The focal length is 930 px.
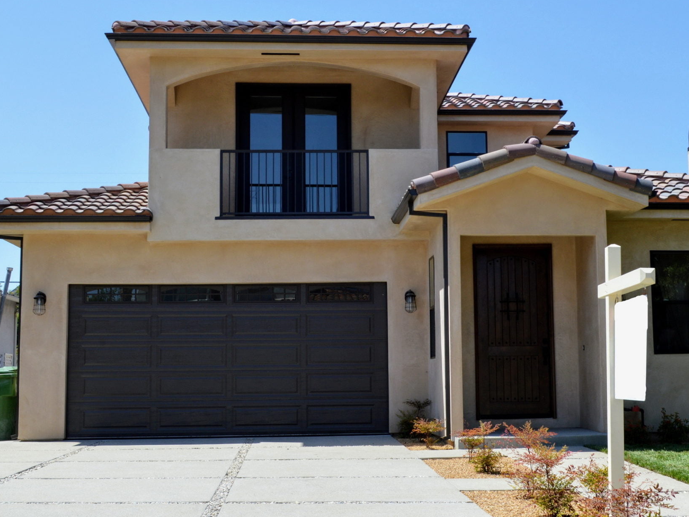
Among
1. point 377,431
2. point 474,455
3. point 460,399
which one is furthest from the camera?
point 377,431

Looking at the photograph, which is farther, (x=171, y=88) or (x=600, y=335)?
(x=171, y=88)

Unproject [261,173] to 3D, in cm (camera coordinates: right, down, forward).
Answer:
(-134, -138, 1509)

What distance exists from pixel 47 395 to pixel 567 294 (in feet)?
26.4

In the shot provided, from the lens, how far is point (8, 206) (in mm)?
13994

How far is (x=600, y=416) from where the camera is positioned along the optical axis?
12449 mm

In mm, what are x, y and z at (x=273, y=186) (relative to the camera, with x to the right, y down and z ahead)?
(-1138, -1159, 15045)

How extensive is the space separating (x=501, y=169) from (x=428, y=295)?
3.03 meters

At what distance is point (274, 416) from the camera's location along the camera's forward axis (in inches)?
575

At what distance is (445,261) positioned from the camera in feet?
40.5

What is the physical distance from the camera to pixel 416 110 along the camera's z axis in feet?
50.3

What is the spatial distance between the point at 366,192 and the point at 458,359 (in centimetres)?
363

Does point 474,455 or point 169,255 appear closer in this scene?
point 474,455

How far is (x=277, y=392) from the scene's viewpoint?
47.9 feet

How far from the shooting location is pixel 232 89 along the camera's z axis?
51.0 feet

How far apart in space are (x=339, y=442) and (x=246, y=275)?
310 cm

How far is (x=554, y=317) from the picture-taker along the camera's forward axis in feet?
44.1

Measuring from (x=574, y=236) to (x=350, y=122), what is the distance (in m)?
4.41

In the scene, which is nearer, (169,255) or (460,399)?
(460,399)

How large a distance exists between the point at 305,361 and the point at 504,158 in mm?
4791

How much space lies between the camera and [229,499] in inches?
336

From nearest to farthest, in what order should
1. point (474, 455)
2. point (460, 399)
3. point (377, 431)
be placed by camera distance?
point (474, 455), point (460, 399), point (377, 431)

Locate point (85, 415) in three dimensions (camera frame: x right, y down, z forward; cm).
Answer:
(-399, 242, 1465)
